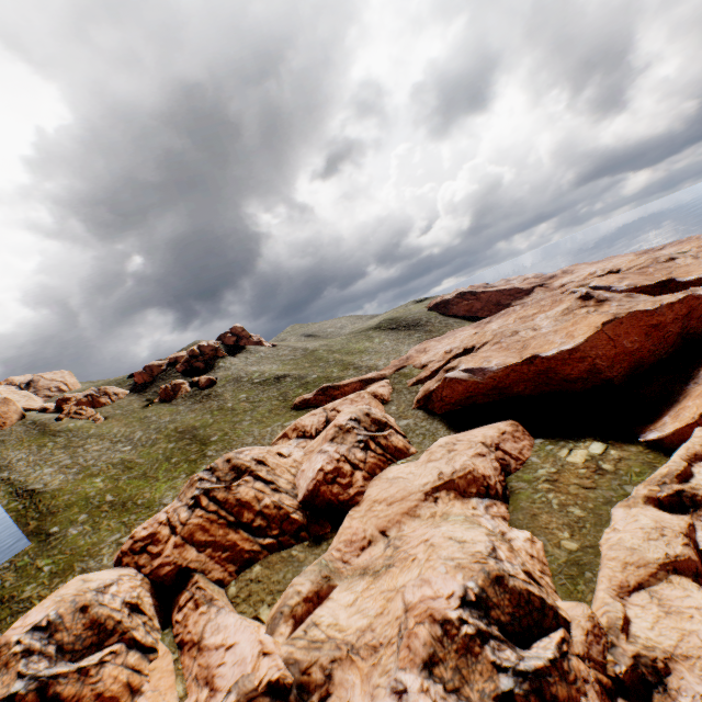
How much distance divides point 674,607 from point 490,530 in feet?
32.8

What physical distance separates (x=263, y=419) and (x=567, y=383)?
45691mm

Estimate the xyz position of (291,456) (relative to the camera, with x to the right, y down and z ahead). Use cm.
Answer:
(-757, 1340, 4444)

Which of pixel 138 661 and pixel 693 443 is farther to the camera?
pixel 693 443

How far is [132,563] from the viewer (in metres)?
31.4

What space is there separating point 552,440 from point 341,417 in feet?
80.0

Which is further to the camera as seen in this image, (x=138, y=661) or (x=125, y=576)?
(x=125, y=576)

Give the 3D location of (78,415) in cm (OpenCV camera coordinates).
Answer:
(-5218, 1228, 6719)

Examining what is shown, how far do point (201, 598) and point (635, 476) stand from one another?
38.7 metres

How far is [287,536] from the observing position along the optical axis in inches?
1313

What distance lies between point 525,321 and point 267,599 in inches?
2358

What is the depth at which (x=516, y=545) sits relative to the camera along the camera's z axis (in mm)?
26719

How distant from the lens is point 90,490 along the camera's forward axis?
1818 inches

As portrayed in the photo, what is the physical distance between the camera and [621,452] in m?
34.7

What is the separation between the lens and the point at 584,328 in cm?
4484

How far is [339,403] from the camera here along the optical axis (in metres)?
55.0

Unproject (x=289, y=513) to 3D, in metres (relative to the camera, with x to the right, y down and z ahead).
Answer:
(-6.10, 16.02, 34.53)

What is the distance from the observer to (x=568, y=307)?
60.1m

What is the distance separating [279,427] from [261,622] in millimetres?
31151

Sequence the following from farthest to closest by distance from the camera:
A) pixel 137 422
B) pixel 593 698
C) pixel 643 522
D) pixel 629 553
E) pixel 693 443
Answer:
1. pixel 137 422
2. pixel 693 443
3. pixel 643 522
4. pixel 629 553
5. pixel 593 698

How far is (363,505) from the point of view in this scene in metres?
34.1

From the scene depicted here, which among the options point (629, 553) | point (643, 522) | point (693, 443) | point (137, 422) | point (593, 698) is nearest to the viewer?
point (593, 698)
